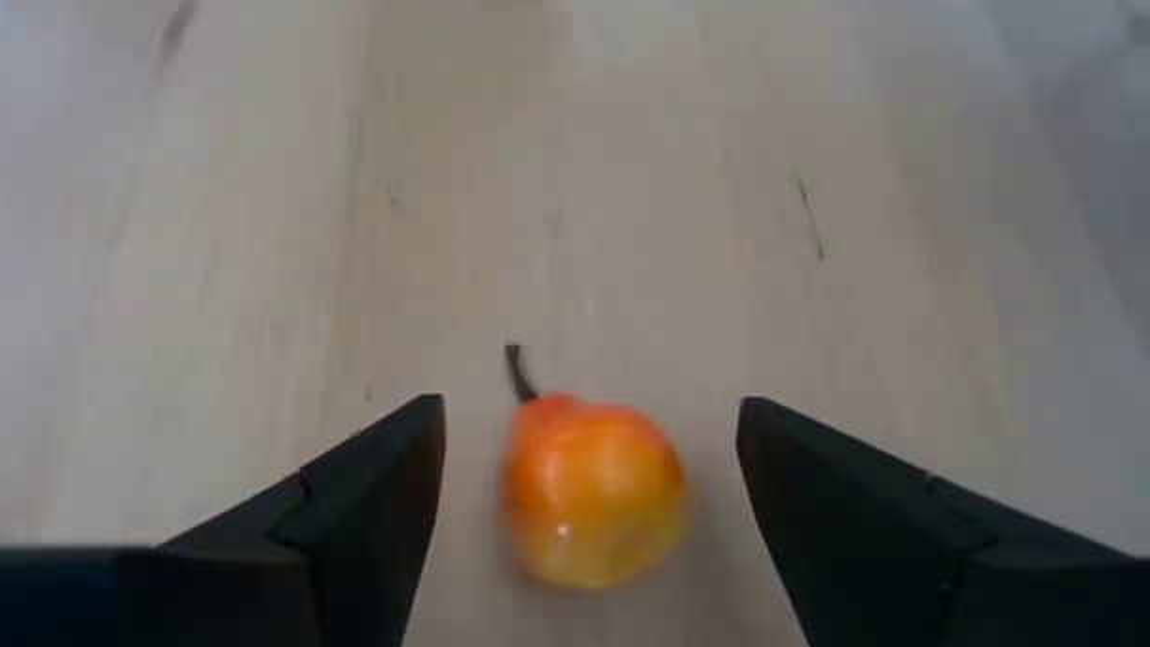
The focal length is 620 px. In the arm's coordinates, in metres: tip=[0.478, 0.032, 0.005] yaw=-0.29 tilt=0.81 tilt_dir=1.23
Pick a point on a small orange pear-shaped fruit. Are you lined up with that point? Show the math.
Small orange pear-shaped fruit: pixel (593, 488)
Going straight down, the gripper lands at: (599, 425)
Offset right in the image ≈ -0.003 m
Offset up in the image ≈ -0.012 m
Image right, in the arm's axes = (cos(yaw), sin(yaw)) = (cos(-0.29), sin(-0.29)) = (0.958, -0.286)
Image up, in the arm's axes = (-sin(yaw), cos(yaw)) = (0.286, 0.958)
Move = offset right * image right + offset up * image up = -0.003 * (0.958, -0.286) + (-0.012) * (0.286, 0.958) = (-0.006, -0.011) m
New position = tip + move = (0.478, 0.032) + (-0.006, -0.011) = (0.472, 0.021) m
Length of the move = sqrt((-0.006)^2 + (-0.011)^2) = 0.013 m
Lined up (within 0.02 m)? 0.013 < 0.02, so yes
